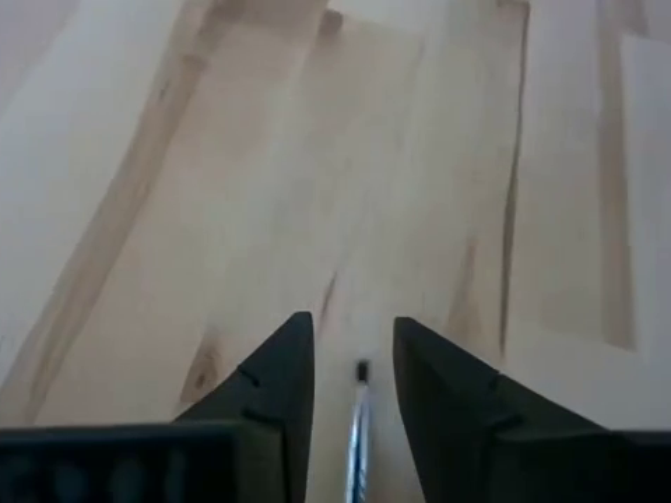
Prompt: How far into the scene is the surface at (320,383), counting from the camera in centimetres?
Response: 13 centimetres

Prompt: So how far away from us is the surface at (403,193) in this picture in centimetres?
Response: 16 centimetres

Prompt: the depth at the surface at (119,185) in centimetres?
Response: 14 centimetres

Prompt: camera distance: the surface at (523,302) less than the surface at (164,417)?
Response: No

